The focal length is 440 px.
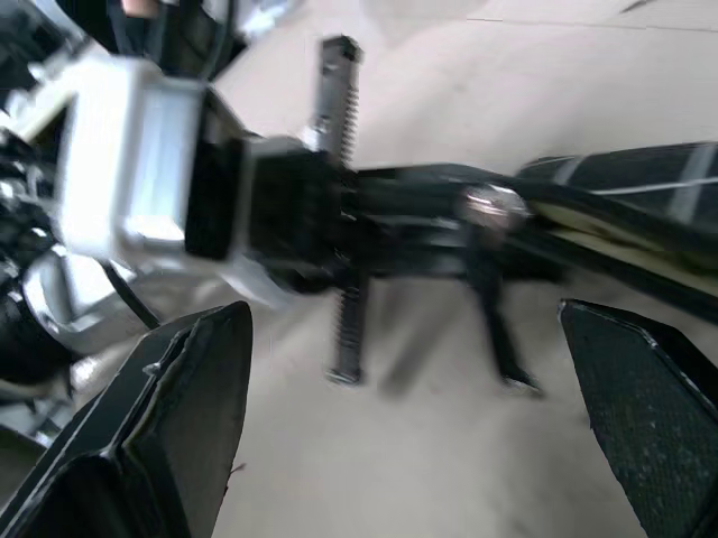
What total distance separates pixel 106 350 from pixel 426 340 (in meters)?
0.20

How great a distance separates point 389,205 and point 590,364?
0.199 ft

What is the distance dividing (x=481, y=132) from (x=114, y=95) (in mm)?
187

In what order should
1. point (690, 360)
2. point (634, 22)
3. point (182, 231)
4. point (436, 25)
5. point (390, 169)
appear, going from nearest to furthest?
1. point (690, 360)
2. point (182, 231)
3. point (390, 169)
4. point (634, 22)
5. point (436, 25)

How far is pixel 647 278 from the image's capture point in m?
0.09

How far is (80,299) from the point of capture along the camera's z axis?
23.2 cm

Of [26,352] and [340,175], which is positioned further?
[26,352]

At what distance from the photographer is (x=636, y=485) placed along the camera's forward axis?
74mm

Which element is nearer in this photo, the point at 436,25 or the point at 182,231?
the point at 182,231

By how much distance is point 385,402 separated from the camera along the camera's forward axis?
170mm

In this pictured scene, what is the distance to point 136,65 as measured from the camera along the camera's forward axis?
3.57 inches

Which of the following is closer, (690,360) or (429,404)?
(690,360)

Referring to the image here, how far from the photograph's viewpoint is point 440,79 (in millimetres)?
281

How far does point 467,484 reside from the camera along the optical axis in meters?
0.13

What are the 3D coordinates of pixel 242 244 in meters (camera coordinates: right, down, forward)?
(-0.030, -0.007, 0.119)

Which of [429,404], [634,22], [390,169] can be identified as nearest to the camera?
[390,169]

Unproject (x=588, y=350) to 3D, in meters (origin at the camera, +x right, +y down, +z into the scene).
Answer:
(0.047, 0.016, 0.088)

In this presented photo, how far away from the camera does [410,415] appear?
0.16 metres

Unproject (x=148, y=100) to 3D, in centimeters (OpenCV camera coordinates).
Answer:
(-4.3, -3.6, 9.2)

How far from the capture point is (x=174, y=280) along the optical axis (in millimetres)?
241

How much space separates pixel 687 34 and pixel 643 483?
213 millimetres

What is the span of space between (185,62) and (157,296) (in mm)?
157
